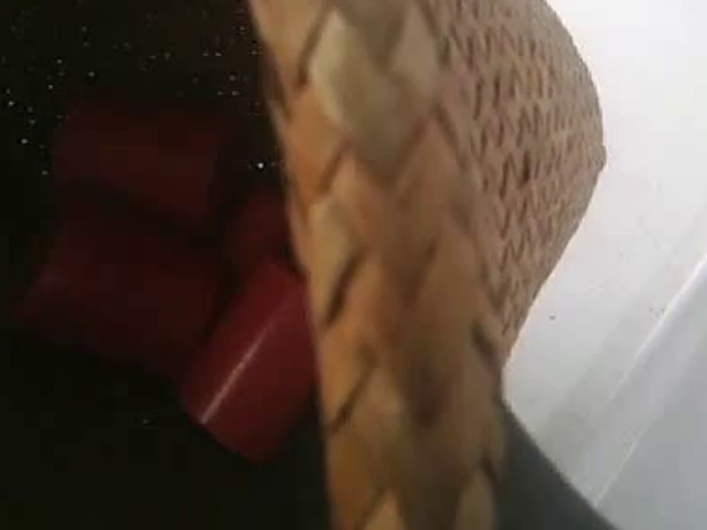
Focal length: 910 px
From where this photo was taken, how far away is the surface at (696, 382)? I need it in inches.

14.0 in

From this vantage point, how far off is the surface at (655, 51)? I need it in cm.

41.4 cm

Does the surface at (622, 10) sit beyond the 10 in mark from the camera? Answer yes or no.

yes

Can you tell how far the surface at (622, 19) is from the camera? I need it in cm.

42.3 cm

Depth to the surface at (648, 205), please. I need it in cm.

38.6 cm

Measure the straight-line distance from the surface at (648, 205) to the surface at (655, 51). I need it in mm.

80 mm

